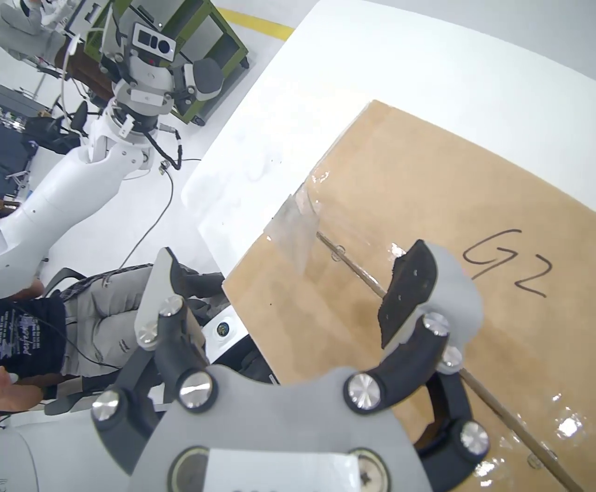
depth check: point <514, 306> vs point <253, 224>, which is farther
point <253, 224>
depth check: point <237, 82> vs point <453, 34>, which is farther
point <237, 82>
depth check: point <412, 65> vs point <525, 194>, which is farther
point <412, 65>
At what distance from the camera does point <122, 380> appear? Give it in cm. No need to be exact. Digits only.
7
